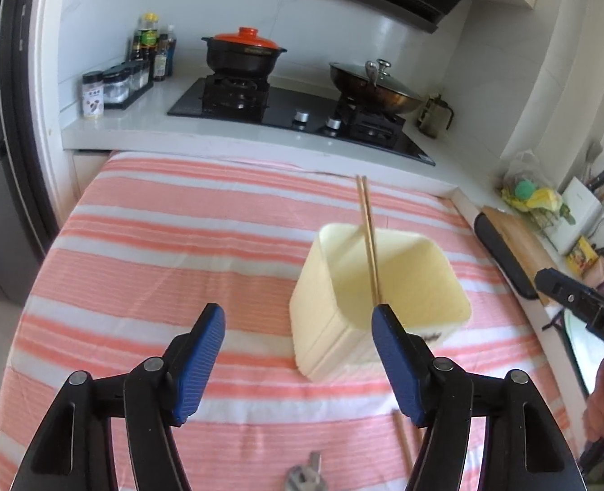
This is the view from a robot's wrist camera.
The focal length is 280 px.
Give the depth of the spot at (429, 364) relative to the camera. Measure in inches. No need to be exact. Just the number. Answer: 3
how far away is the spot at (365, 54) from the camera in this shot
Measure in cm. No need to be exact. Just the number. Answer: 91
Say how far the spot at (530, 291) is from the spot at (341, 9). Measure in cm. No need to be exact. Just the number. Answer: 110
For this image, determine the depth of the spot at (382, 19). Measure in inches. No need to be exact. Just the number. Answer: 32
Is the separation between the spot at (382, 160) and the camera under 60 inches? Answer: Yes
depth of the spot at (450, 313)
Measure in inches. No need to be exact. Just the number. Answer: 11
